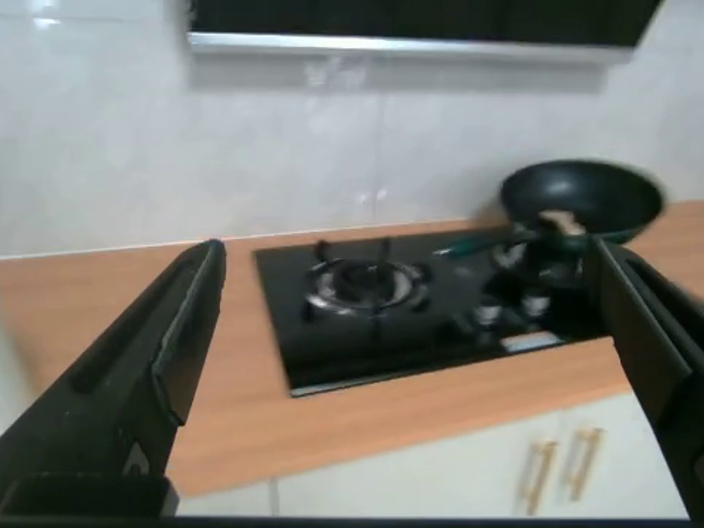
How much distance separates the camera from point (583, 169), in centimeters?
~97.9 centimeters
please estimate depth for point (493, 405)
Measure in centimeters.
~58.8 centimeters
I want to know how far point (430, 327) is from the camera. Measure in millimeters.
~718 millimeters
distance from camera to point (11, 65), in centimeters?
~74.9 centimeters
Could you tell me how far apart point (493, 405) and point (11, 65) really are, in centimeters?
~86.2 centimeters
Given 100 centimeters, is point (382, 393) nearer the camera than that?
Yes
